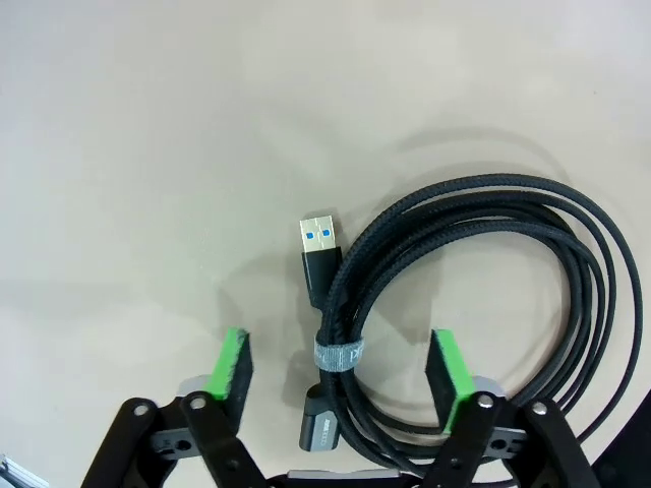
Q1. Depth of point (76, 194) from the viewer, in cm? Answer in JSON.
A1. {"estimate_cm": 13.2}

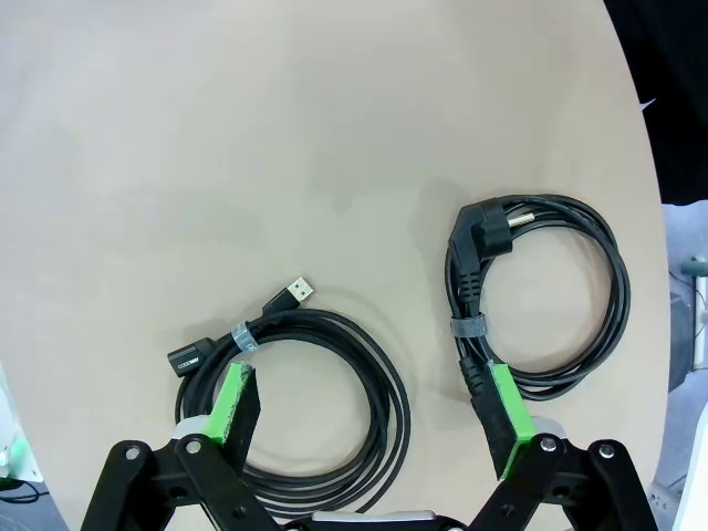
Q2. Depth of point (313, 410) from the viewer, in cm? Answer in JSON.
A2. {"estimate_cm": 26.6}

